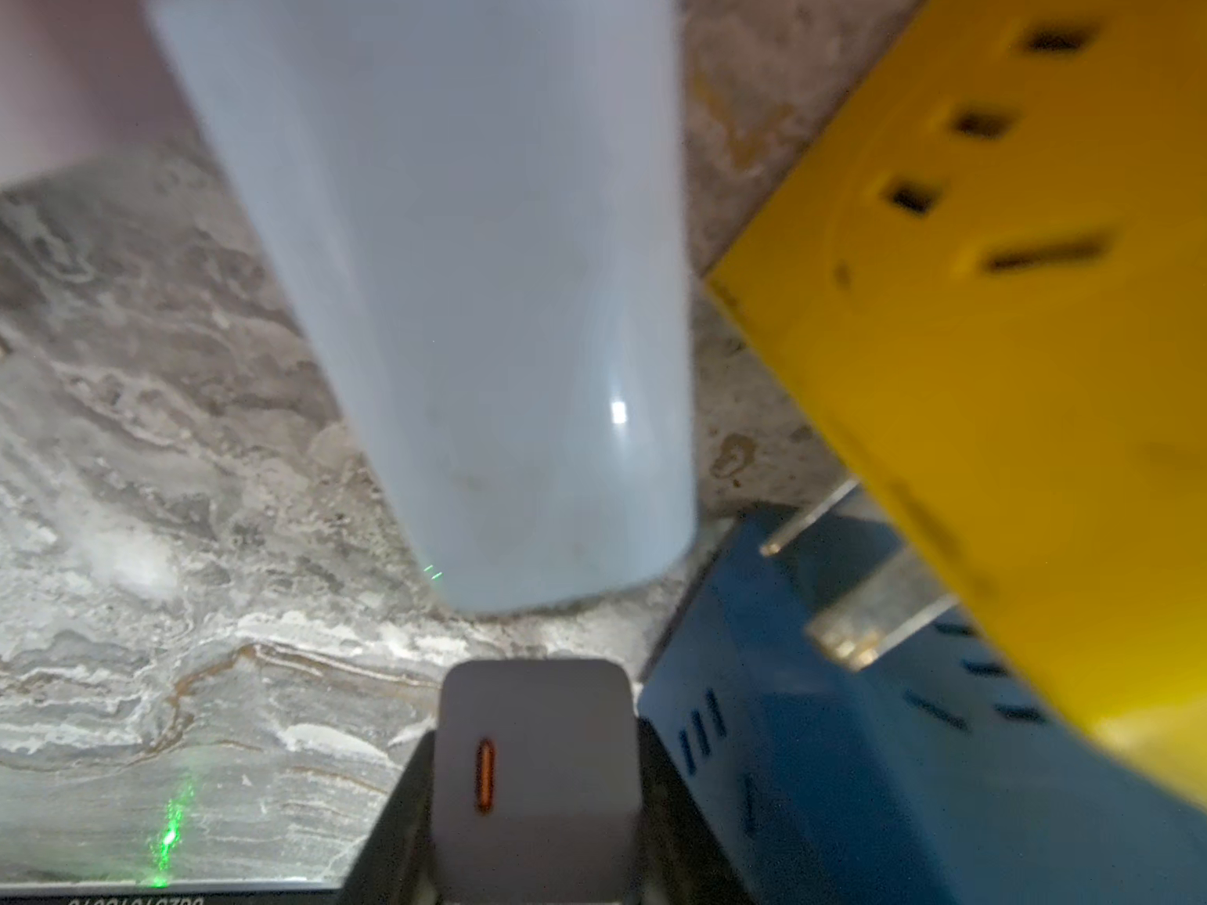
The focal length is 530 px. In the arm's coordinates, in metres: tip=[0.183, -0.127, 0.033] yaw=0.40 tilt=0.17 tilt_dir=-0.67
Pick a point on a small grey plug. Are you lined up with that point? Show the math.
Small grey plug: pixel (532, 748)
Where the gripper would land: (527, 628)
Offset right in the image ≈ -0.002 m
Offset up in the image ≈ 0.026 m (measured in the arm's xy plane; from this camera angle, the point appears below the landing spot)
Image right, in the arm's axes = (cos(yaw), sin(yaw)) = (cos(0.40), sin(0.40)) = (0.921, 0.389)
Image up, in the arm's axes = (-sin(yaw), cos(yaw)) = (-0.389, 0.921)
Move = offset right × image right + offset up × image up = -0.002 × (0.921, 0.389) + 0.026 × (-0.389, 0.921) = (-0.012, 0.023) m
Target = tip + move = (0.183, -0.127) + (-0.012, 0.023) = (0.171, -0.104) m
Length of the move = √((-0.012)² + 0.023²) = 0.026 m
Lined up (within 0.02 m)? 0.026 ≥ 0.02, so no
